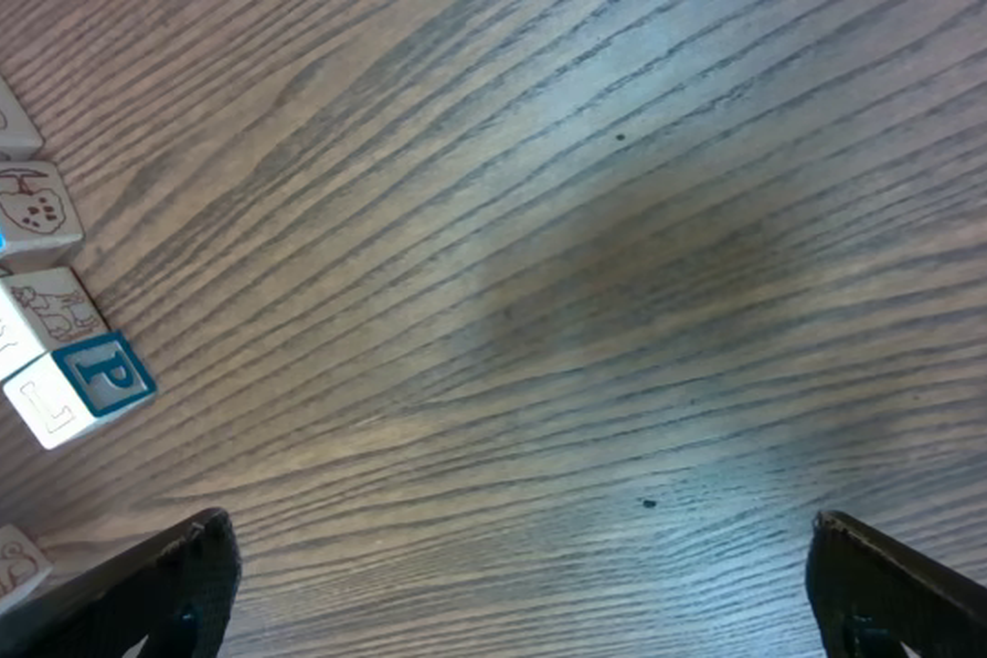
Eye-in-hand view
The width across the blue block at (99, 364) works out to 1.0 inches.
